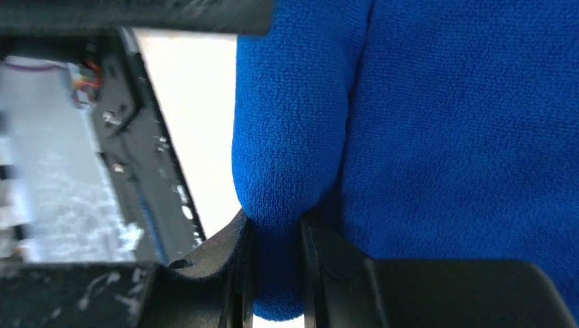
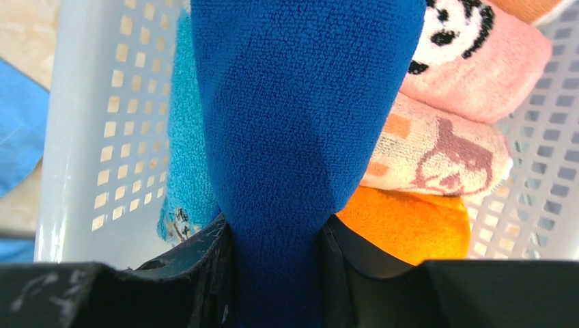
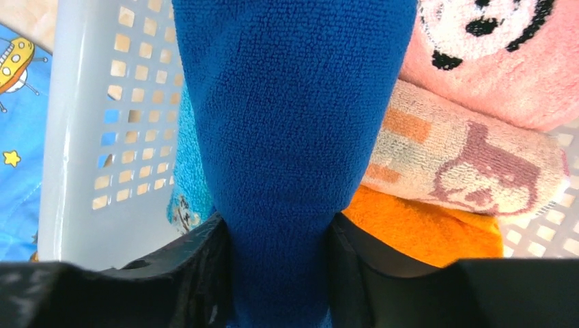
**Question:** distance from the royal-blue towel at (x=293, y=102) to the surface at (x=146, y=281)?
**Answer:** roughly 5.8 centimetres

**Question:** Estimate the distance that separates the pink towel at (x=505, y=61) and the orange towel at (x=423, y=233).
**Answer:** roughly 9.6 centimetres

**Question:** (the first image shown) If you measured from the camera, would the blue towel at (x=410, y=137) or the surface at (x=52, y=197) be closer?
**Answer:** the blue towel at (x=410, y=137)

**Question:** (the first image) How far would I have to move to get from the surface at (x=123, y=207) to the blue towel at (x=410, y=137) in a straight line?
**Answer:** roughly 29.0 centimetres

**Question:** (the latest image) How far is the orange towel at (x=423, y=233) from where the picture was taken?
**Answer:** roughly 16.8 centimetres

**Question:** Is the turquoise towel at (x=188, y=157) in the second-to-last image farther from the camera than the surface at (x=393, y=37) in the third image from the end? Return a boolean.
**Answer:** true

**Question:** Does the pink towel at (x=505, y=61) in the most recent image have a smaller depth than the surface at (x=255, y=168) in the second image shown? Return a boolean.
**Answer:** false

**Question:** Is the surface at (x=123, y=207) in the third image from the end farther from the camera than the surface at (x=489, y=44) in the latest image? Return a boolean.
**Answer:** true

